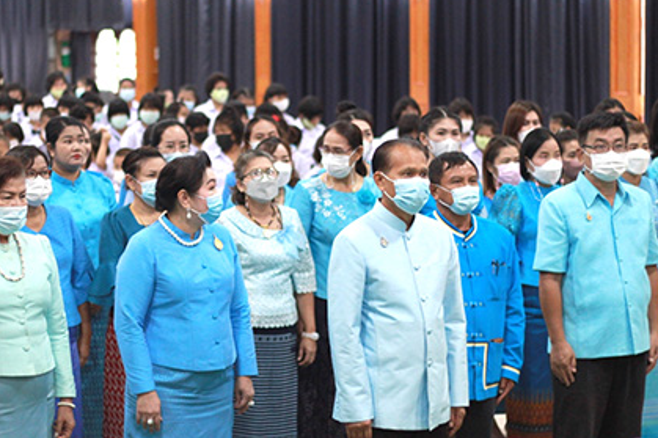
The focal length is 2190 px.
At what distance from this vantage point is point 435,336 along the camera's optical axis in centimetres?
648

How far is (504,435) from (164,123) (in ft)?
7.81

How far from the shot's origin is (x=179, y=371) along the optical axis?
688 centimetres

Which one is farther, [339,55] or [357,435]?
[339,55]

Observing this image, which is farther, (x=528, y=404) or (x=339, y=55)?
(x=339, y=55)

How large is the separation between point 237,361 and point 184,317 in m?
0.42

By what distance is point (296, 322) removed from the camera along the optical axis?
822 centimetres

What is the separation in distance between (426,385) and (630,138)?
3169 mm

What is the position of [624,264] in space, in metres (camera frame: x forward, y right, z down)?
(7.43, 0.99, 0.15)

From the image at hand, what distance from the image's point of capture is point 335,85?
24.5 metres

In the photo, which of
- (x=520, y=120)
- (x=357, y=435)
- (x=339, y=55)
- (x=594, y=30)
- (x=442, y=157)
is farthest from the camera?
(x=339, y=55)

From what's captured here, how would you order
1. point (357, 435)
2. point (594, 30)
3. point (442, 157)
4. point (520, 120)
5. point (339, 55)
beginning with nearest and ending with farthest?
point (357, 435) → point (442, 157) → point (520, 120) → point (594, 30) → point (339, 55)

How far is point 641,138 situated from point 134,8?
2002 centimetres

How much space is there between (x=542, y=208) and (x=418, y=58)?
14.5 meters

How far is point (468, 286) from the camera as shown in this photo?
7.99 m

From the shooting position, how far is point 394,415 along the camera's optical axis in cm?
643

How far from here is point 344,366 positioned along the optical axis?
638cm

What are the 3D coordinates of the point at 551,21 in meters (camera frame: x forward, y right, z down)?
(19.78, 2.00, -1.78)

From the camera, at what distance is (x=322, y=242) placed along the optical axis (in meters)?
8.67

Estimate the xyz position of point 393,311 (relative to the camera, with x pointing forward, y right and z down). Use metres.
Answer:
(6.39, 0.19, 0.27)

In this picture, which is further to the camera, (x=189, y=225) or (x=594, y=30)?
(x=594, y=30)

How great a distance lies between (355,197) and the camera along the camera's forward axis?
28.8 feet

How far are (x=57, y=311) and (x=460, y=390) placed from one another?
129 cm
